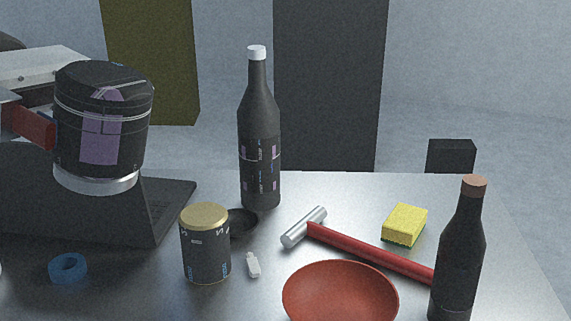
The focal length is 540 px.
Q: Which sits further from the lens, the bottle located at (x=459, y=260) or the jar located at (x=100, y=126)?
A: The bottle
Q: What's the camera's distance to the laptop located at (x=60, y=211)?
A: 90.0 centimeters
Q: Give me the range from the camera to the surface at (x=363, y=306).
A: 78.9 centimeters
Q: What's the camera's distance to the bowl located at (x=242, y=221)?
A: 97.9 centimeters
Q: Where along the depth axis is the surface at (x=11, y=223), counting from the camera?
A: 94.1 centimeters
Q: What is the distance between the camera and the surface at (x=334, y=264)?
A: 83.3 centimeters
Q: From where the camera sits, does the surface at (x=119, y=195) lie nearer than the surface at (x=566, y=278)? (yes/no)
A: Yes
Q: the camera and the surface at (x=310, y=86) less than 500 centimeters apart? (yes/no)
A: Yes
